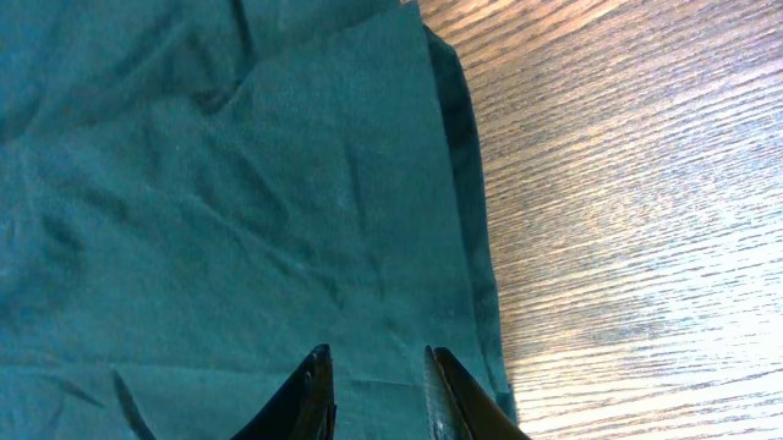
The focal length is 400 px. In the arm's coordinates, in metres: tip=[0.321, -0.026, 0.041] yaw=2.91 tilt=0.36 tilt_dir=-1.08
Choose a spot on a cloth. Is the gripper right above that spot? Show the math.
Cloth: at (242, 215)
Where the gripper would land: (422, 293)
Offset right in the image ~ -0.075 m
Offset up in the image ~ 0.026 m
Image right, in the arm's axes = (cos(yaw), sin(yaw)) = (cos(2.91), sin(2.91)) = (-0.973, 0.230)
Image up, in the arm's axes = (-sin(yaw), cos(yaw)) = (-0.230, -0.973)
Move = offset right * image right + offset up * image up = -0.075 * (-0.973, 0.230) + 0.026 * (-0.230, -0.973) = (0.067, -0.043) m
Goal = tip + move = (0.321, -0.026) + (0.067, -0.043) = (0.388, -0.069) m
Length of the move = sqrt(0.067**2 + (-0.043)**2) = 0.080 m
Lined up (within 0.02 m)? 0.080 >= 0.02, so no
